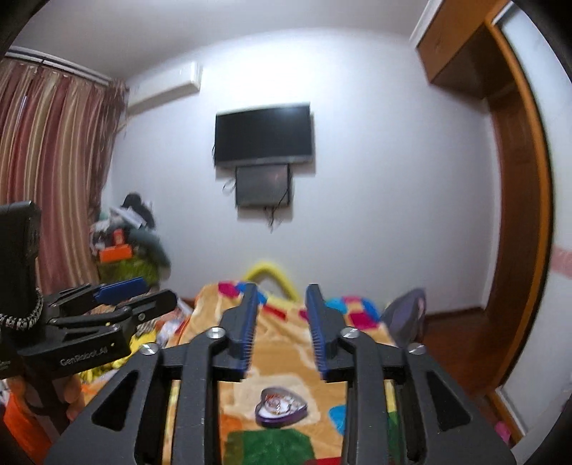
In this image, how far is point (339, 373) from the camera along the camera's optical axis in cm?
6.9

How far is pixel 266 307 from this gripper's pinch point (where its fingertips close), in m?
0.767

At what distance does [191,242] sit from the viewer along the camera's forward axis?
1.752m

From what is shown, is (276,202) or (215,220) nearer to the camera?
(276,202)

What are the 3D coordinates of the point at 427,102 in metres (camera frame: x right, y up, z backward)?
(1.231, 1.115, -1.266)

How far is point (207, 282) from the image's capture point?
1777mm

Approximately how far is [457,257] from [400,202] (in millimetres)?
745

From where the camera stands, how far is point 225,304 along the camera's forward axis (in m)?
0.837

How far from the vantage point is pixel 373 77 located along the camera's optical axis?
4.331ft

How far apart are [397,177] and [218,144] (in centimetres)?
136.1

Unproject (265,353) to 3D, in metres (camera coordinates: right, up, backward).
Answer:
(-0.035, -0.308, -0.528)

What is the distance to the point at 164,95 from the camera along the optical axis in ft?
5.037

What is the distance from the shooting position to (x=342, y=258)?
5.155 ft

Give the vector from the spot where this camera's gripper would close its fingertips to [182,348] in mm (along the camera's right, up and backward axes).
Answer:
(-39, -8, 55)

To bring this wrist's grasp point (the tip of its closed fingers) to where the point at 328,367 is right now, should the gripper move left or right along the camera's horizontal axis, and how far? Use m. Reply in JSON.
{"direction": "right", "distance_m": 0.017}

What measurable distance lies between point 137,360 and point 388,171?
1.691m

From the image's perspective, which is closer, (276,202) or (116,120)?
(276,202)

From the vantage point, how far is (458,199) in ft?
4.399

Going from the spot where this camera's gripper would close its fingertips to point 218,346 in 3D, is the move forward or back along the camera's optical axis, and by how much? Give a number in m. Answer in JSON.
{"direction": "back", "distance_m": 0.053}

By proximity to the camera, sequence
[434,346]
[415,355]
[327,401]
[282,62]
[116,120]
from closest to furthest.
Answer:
[415,355] < [327,401] < [434,346] < [282,62] < [116,120]

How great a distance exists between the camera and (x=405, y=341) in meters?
1.201

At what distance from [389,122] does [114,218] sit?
2352 mm

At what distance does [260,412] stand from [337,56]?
2162mm

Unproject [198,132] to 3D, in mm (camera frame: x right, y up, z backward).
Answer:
(-664, 872, -1616)

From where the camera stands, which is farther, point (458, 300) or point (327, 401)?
point (458, 300)

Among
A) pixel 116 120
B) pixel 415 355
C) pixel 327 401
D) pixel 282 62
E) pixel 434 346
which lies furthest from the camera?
pixel 116 120

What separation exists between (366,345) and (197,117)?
6.539 ft
